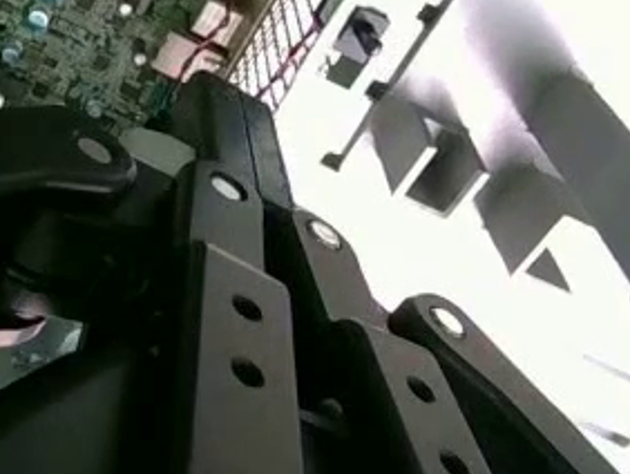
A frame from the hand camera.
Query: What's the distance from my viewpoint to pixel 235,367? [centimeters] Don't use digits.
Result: Nine centimetres.
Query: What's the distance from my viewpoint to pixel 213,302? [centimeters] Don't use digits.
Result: Nine centimetres.
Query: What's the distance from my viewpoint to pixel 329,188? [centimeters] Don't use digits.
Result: Forty-three centimetres.
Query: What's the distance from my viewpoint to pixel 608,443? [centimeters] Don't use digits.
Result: Fifty-five centimetres.
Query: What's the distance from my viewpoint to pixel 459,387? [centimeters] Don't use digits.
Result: Twelve centimetres.
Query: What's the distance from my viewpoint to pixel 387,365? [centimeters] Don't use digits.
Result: Ten centimetres.
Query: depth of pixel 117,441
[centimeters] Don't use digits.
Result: Eight centimetres.
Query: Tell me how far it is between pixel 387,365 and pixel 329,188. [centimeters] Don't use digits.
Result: Thirty-three centimetres.
